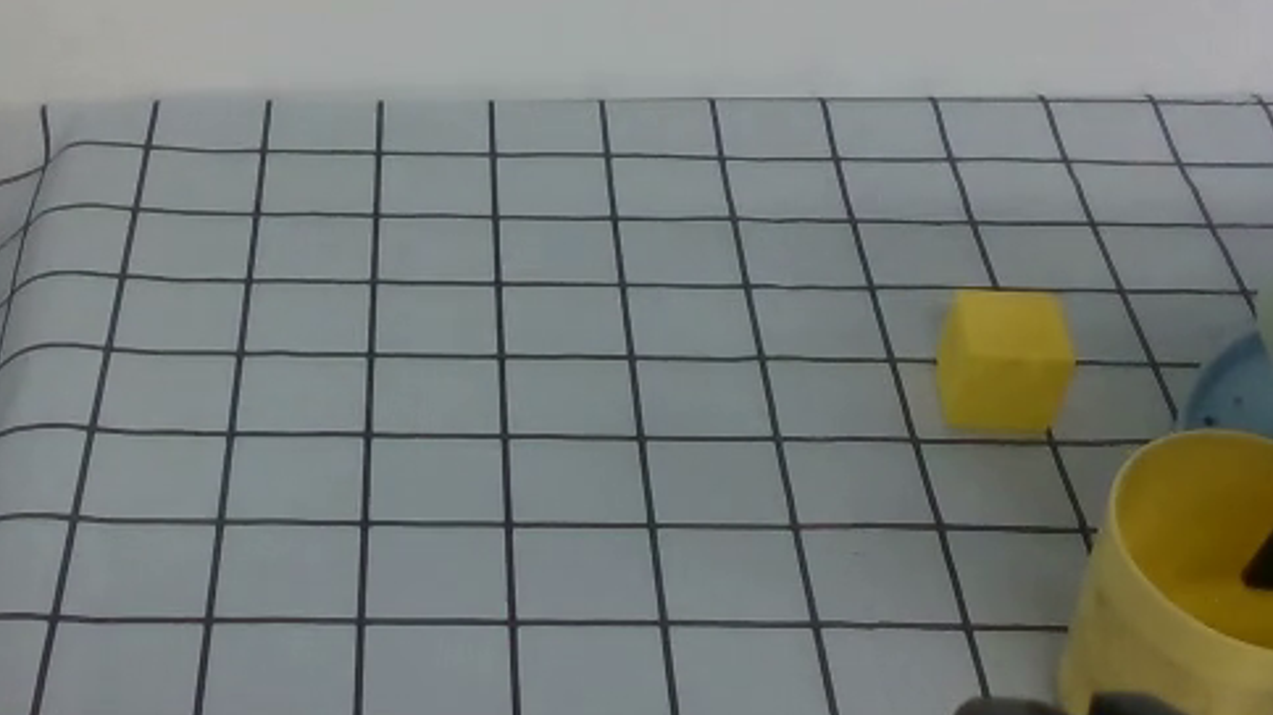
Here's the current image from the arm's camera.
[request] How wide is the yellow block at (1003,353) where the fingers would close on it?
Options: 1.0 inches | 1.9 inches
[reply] 1.9 inches
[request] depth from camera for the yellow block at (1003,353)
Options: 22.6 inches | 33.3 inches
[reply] 22.6 inches
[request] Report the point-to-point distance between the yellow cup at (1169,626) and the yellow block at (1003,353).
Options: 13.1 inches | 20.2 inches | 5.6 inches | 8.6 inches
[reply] 5.6 inches
